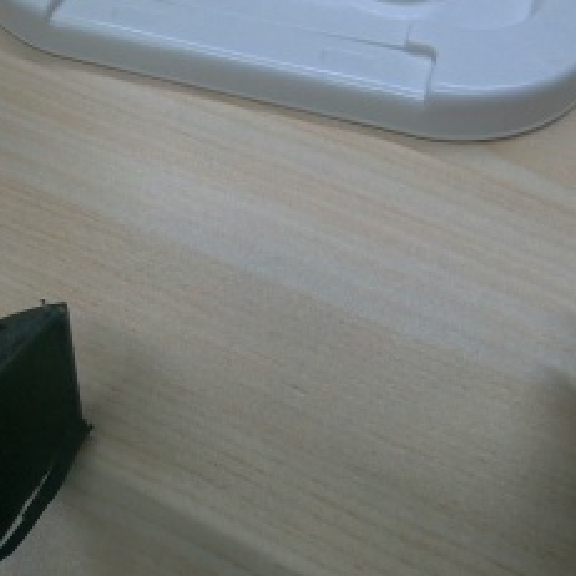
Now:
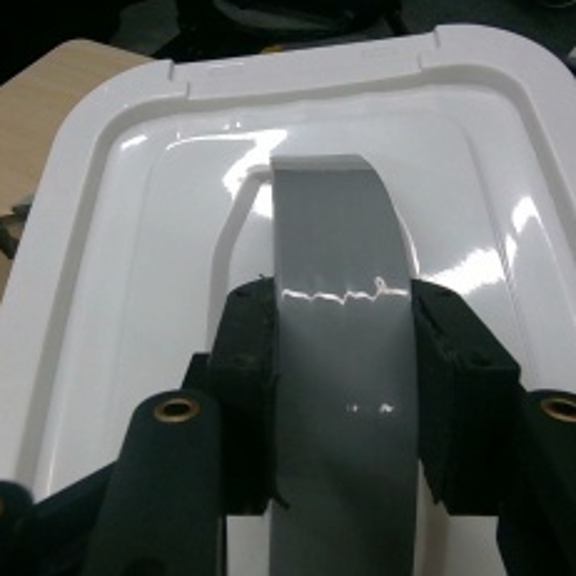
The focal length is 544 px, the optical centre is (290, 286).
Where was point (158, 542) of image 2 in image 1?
on the gripper
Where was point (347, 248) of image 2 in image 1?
out of view
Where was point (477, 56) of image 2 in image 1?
out of view
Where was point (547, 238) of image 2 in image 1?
out of view
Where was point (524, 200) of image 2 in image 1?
out of view
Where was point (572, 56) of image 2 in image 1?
out of view
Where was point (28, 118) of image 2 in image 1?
out of view
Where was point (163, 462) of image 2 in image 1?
on the gripper
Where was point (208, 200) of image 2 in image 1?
out of view
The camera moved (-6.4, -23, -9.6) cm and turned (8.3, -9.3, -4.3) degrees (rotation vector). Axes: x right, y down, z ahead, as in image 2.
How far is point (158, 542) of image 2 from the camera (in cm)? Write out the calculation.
Match in image 1: it moves with the camera, so can't triangulate
Depth ~ 4.8 cm
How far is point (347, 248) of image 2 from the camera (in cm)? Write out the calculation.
Match in image 1: out of view, so can't triangulate
Depth ~ 9.4 cm
